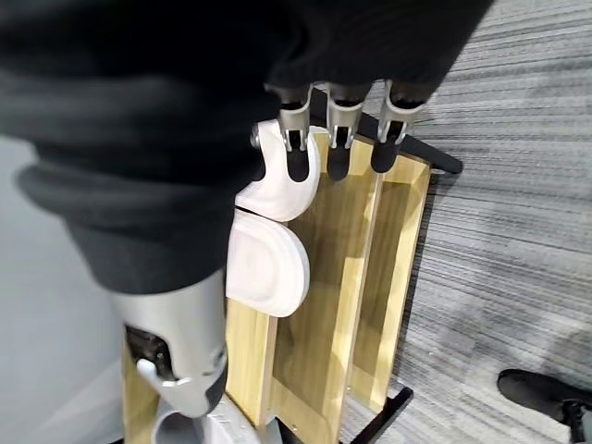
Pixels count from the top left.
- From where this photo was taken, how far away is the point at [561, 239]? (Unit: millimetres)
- That's 493 mm.
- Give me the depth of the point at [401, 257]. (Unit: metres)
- About 0.586 m from the camera.
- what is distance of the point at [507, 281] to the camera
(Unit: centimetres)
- Roughly 54.8 cm from the viewpoint.
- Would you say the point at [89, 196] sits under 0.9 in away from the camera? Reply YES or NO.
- NO
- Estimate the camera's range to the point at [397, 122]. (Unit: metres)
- It's 0.119 m away.
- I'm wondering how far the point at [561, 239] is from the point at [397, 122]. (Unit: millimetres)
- I get 571 mm.
